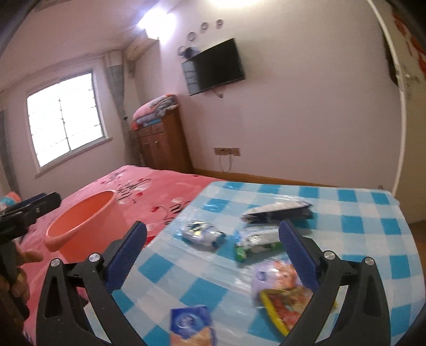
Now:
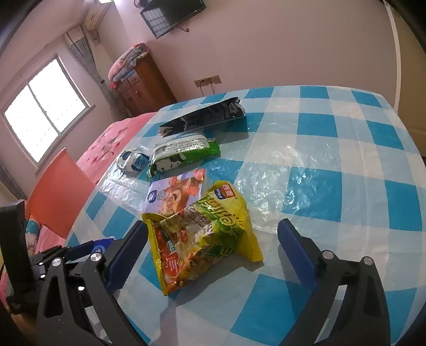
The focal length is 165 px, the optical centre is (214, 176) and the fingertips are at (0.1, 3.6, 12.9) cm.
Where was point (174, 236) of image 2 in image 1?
[294, 301]
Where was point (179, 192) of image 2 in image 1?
[288, 274]
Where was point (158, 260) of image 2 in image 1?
[278, 319]
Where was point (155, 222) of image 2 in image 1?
[272, 294]
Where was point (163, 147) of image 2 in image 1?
[255, 235]
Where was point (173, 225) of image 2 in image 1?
[295, 294]
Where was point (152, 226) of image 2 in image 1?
[267, 297]
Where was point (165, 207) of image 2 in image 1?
[279, 284]
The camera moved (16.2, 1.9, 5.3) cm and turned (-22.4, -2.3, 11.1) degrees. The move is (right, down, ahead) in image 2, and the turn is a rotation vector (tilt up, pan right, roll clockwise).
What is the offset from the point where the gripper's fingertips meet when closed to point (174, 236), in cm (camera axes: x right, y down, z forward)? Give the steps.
In image 1: (294, 301)
Lens distortion: too large to triangulate
Depth by eye ~ 13.1 cm
Right of the camera ~ -3.4 cm
Down from the camera ~ 5.2 cm
From the fingertips = (right, down, depth) - fingertips = (-3.4, 5.2, 13.1) - (0.1, 3.6, 12.9) = (-3.5, 1.6, 0.2) cm
Is that point where the fingertips would close? maybe
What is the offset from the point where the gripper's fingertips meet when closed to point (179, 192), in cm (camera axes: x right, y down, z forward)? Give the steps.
In image 1: (288, 274)
Lens distortion: too large to triangulate
Depth by eye ~ 16.1 cm
Right of the camera = (x - centre x) * depth / focal length = (179 - 214) * 16.1 / 165 = -3.4 cm
Down from the camera = (y - centre y) * depth / focal length = (192 - 176) * 16.1 / 165 = 1.6 cm
From the fingertips = (right, down, depth) - fingertips = (-3.4, 1.6, 16.1) - (0.1, 3.6, 12.9) = (-3.5, -2.0, 3.2) cm
Is that point where the fingertips would close? no
